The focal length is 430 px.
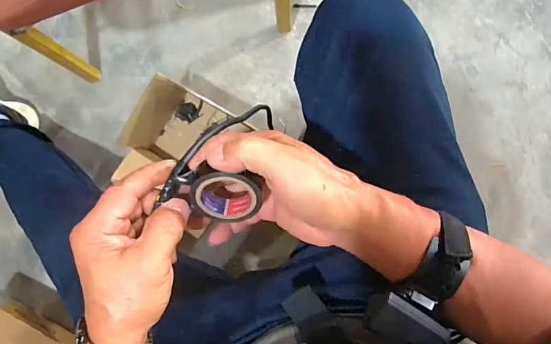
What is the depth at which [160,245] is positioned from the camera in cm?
26.9

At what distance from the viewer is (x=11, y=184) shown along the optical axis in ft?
2.09

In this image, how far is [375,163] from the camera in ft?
1.27

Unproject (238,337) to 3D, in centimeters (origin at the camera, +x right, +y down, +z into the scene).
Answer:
(-3.4, 16.2, 39.3)

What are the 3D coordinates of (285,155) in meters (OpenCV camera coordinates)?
(0.007, -0.011, 0.280)

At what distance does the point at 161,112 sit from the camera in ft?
2.47

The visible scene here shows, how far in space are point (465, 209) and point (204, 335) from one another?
301mm

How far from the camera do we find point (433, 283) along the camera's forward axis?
29.1 centimetres

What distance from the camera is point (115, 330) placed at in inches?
10.16

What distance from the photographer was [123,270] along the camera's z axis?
25.4cm

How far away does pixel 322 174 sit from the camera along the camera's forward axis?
0.29 metres

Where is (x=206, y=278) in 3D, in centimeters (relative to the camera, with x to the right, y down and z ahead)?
(-7.7, 12.0, 46.5)

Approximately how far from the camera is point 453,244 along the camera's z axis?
0.29m
